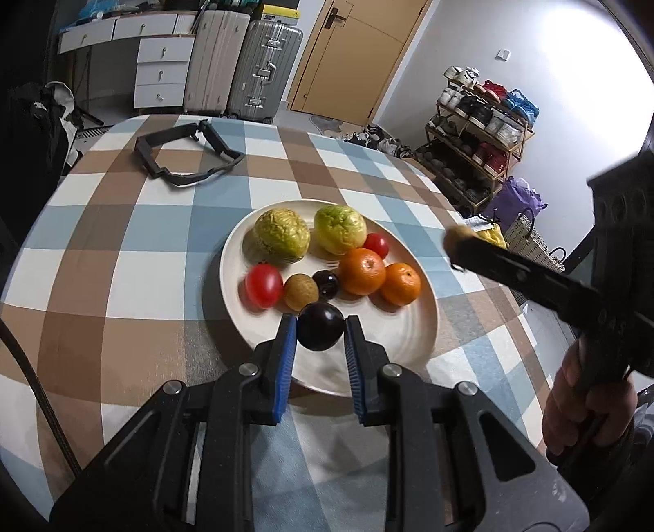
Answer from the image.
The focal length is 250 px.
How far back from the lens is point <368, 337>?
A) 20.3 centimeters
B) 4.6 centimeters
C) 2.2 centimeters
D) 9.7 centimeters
A
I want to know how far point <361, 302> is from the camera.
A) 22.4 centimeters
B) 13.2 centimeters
A
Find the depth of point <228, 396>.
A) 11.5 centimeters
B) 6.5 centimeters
B
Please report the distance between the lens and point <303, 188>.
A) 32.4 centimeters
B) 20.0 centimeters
A
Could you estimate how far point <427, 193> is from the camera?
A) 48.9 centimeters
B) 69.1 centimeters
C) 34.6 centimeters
A
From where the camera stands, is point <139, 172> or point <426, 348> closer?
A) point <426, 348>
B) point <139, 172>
A
